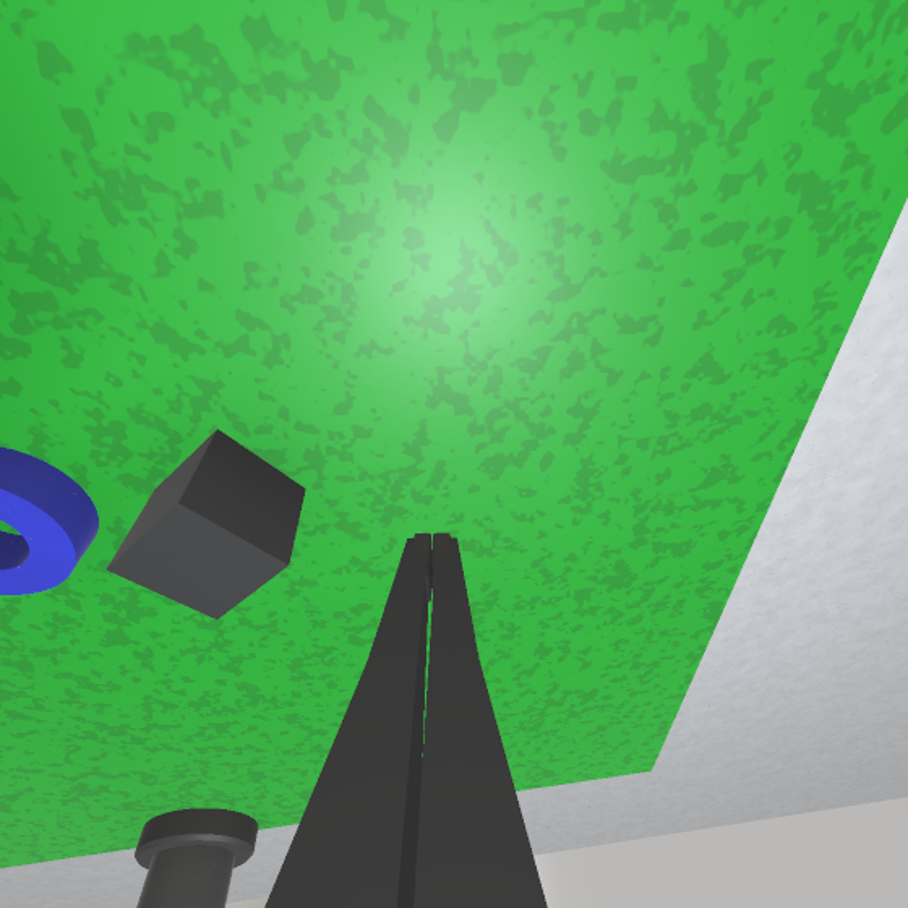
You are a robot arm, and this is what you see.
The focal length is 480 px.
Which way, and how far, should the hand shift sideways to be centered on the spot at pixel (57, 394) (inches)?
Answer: left 5.2 in
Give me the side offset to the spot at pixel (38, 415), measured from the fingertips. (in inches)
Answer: left 5.6 in
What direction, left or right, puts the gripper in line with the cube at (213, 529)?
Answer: left
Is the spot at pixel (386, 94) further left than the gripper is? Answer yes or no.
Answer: yes
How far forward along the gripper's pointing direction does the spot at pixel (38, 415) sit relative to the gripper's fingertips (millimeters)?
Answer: 37 mm
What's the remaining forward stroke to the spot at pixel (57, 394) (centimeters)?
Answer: 3.8 cm
